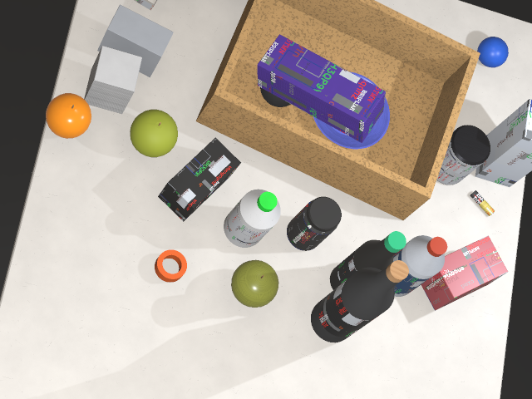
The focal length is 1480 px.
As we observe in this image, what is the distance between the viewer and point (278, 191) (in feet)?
8.285

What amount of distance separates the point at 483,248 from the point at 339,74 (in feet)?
1.270

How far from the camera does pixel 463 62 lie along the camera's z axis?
102.88 inches

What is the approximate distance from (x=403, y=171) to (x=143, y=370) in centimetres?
59.7

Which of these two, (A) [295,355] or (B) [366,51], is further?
(B) [366,51]

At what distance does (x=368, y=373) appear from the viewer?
8.088 feet

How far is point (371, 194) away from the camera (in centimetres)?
253.1

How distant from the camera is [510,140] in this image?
2529 millimetres

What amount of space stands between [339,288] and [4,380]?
0.541 meters

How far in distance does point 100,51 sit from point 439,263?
0.647m

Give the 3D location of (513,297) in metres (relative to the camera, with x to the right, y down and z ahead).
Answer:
(0.587, 0.232, 3.521)

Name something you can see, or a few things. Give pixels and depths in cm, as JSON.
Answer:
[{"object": "bottle", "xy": [420, 262], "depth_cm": 239.8}]

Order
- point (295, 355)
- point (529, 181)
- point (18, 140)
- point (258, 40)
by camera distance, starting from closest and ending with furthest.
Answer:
1. point (295, 355)
2. point (258, 40)
3. point (18, 140)
4. point (529, 181)

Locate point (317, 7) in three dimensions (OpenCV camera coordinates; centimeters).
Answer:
(9.0, -33.9, 262.3)

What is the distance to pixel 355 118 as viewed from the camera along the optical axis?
240.2cm

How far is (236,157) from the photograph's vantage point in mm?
2523

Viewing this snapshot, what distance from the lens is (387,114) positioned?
261.0cm
